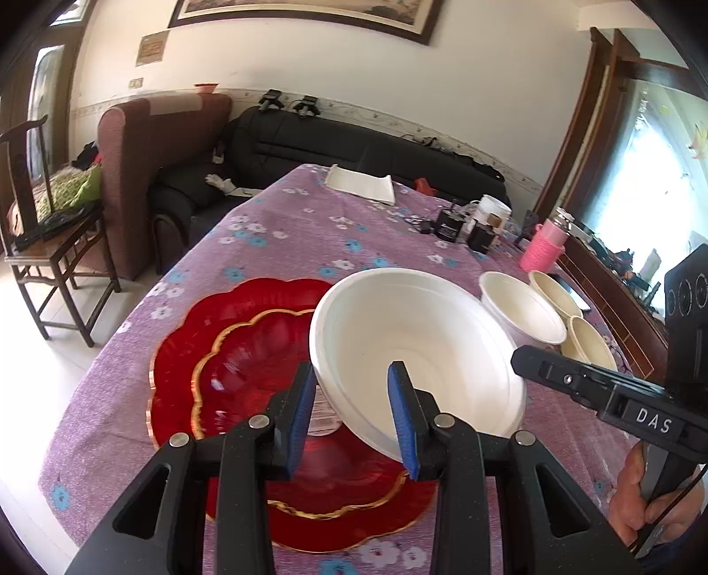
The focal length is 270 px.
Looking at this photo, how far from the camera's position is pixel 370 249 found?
0.39 m

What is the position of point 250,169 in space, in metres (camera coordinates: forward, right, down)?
(1.344, -0.578, -0.728)

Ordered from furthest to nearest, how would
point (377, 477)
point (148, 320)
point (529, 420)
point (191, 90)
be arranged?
point (191, 90) → point (529, 420) → point (148, 320) → point (377, 477)

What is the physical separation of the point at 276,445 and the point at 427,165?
1.66 m

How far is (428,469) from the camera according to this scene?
0.06 metres

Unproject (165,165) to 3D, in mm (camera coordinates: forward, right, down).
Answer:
(992, -928, -658)

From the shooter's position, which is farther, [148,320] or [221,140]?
[221,140]

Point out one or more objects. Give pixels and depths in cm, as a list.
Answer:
- red plates (248,367): 18.8 cm
- held white bowl (416,345): 17.7 cm

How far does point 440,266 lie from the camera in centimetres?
43.2

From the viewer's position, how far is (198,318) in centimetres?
17.1

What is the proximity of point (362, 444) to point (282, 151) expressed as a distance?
1561 mm

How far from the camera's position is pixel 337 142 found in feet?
4.49

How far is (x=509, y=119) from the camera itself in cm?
135.6

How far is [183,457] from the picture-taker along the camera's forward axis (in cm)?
5.8

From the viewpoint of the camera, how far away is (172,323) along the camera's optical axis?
19.6 cm

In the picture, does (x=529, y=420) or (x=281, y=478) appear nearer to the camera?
(x=281, y=478)

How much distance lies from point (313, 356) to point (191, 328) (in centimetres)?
10.3

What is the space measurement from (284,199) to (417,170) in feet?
4.06
